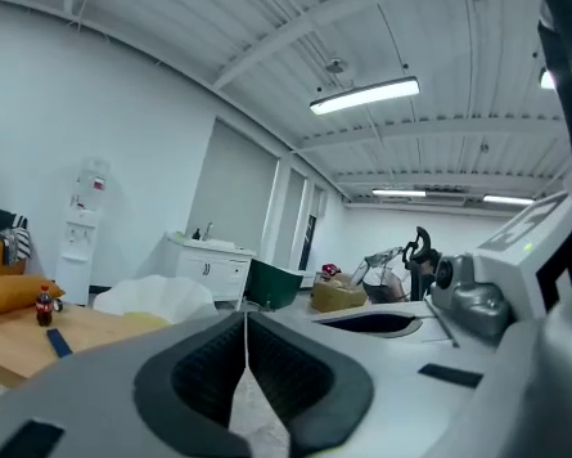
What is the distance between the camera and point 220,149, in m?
Estimated at 2.449 m.
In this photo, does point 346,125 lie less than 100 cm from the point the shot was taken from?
no
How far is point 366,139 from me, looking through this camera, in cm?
Depth: 272.0 cm.
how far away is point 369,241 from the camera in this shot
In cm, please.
About 502.3 cm.
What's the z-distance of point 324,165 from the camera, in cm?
Point 324,165 sits about 428.8 cm away.
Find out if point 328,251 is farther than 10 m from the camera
no
